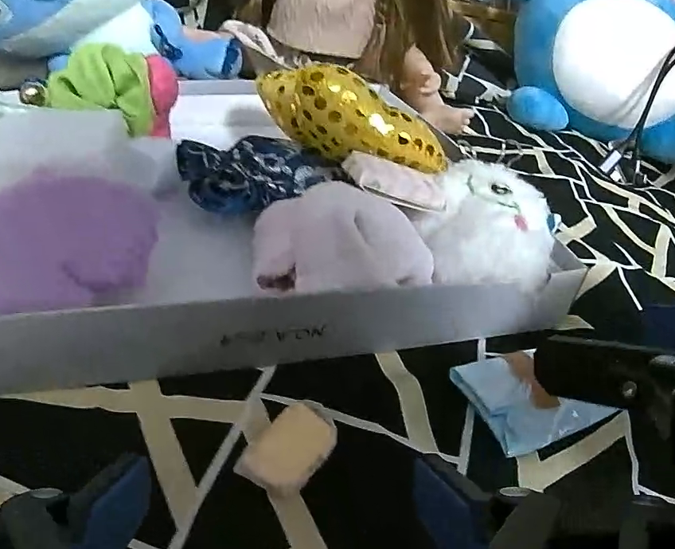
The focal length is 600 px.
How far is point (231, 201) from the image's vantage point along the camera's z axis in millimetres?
260

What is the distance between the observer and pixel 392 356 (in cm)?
23.1

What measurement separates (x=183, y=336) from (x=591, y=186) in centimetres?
36.1

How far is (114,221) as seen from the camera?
208 millimetres

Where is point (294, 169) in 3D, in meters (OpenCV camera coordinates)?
(-0.020, -0.049, 0.275)

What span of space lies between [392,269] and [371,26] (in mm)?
306

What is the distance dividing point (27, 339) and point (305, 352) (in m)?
0.099

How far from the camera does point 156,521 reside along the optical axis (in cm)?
15.6

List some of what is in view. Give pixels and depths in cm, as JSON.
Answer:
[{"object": "light blue packet", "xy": [520, 404], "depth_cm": 20.6}, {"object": "gold sequin bow", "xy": [353, 115], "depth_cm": 25.9}, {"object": "lilac cloth", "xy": [337, 245], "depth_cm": 21.9}, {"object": "purple pompom", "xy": [58, 245], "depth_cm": 19.2}, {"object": "small beige sponge block", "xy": [286, 456], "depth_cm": 17.5}, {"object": "round blue plush", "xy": [609, 49], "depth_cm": 47.8}]

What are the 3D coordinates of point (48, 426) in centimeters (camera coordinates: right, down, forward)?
(-9.4, 4.9, 17.3)

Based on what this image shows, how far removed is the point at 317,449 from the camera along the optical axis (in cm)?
18.0

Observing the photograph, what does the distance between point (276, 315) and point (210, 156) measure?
105 millimetres

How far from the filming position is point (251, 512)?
165 millimetres

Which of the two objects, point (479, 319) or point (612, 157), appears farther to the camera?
point (612, 157)

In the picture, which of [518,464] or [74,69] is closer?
[518,464]

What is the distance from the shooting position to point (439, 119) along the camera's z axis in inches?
18.35

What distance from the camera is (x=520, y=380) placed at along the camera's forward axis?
217 mm

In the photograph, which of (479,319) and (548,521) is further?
(479,319)
